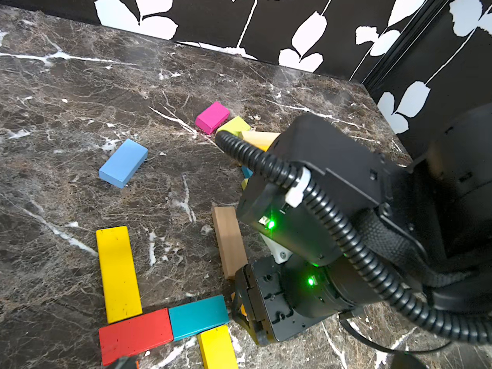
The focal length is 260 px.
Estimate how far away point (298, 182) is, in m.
0.12
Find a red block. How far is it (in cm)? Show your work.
Location: (141, 333)
Edges: (128, 319), (140, 352)
Size in pixels = √((140 − 128)² + (352 − 319)²) = 35 px
True size ≈ 3.0 cm
Depth = focal length × true size ÷ size in pixels = 260 × 3.0 ÷ 35 = 22.3 cm
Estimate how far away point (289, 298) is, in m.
0.22
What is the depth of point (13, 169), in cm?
27.6
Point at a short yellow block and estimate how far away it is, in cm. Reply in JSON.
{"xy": [237, 124], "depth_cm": 44.4}
